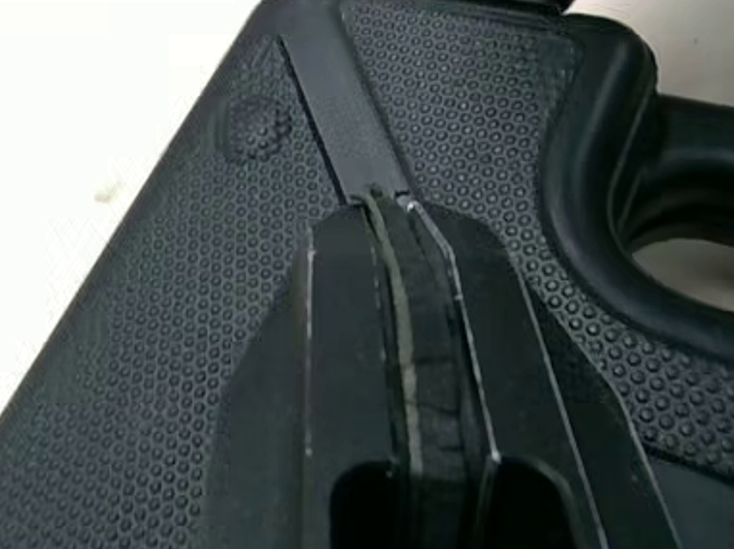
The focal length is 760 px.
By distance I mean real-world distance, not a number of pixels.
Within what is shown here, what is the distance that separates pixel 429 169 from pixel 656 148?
34mm

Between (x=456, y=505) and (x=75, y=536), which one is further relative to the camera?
(x=75, y=536)

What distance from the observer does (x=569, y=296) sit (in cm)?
9.3

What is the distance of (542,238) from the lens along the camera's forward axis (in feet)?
0.321

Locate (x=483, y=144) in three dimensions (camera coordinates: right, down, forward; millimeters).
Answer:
(17, -19, 109)

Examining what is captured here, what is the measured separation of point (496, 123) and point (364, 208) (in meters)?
0.034

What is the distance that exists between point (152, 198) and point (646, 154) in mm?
77

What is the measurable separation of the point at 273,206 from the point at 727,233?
0.071 m

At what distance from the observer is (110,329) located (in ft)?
0.368

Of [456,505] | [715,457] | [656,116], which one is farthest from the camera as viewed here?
[656,116]

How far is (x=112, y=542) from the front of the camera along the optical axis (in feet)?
0.306

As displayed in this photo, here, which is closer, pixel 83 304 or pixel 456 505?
pixel 456 505

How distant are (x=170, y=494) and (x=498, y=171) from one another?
2.41 inches

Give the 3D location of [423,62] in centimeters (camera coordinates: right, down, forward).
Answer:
(0.9, -3.4, 11.9)

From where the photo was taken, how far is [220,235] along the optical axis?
0.114 metres

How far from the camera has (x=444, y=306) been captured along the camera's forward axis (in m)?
0.068

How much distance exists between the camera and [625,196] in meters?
0.110

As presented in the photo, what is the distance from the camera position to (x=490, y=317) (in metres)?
0.066

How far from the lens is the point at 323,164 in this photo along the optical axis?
11.4 cm

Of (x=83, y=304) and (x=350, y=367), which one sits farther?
(x=83, y=304)

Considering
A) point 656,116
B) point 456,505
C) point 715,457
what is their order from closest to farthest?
point 456,505 < point 715,457 < point 656,116

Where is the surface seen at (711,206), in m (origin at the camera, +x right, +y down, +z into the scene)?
(0.052, -0.010, 0.115)

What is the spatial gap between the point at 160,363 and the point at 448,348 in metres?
0.055
